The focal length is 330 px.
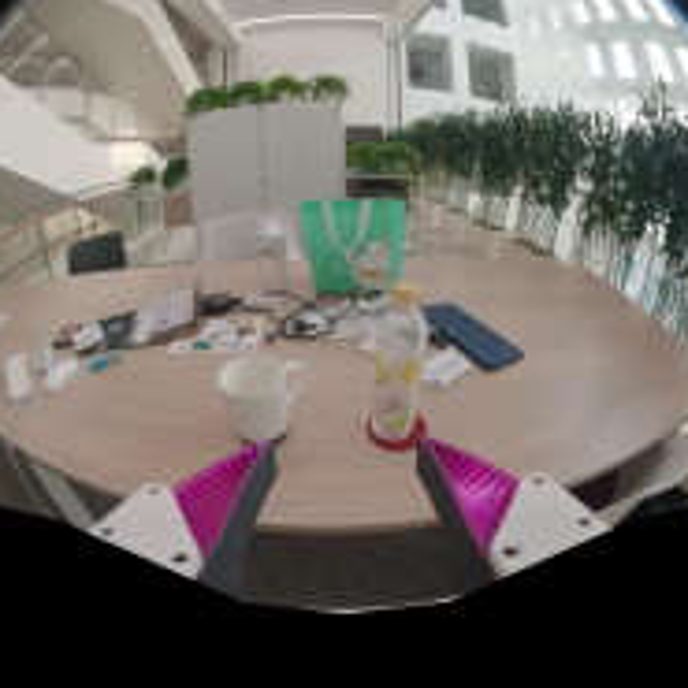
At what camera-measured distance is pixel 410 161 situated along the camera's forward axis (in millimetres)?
2852

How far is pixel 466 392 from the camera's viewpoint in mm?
535

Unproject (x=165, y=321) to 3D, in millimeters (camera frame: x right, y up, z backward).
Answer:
(-446, 49, -727)

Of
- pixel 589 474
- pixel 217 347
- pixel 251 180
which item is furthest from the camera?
pixel 251 180

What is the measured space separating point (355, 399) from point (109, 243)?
70.72 inches

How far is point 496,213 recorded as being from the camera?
10.927ft

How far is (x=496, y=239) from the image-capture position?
309.9 centimetres

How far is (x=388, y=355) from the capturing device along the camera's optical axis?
380 mm

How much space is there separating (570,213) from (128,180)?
457.4 centimetres

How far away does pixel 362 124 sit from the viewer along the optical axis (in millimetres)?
6258

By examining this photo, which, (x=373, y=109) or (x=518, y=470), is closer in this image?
(x=518, y=470)

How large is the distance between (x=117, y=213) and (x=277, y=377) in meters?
6.012

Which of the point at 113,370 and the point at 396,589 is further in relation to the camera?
the point at 396,589

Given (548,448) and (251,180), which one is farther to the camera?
(251,180)

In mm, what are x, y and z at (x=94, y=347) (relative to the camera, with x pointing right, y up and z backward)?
(-622, -24, -634)

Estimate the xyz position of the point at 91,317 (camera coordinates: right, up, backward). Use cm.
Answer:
(-80.7, 6.4, -79.8)

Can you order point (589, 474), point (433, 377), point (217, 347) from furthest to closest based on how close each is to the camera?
point (217, 347), point (433, 377), point (589, 474)

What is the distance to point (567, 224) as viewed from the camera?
2.331 m

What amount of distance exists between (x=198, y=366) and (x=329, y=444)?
0.325 m

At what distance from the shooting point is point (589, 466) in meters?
0.353

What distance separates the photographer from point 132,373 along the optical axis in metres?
0.573

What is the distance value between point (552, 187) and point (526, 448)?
111.59 inches

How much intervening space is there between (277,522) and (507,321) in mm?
691
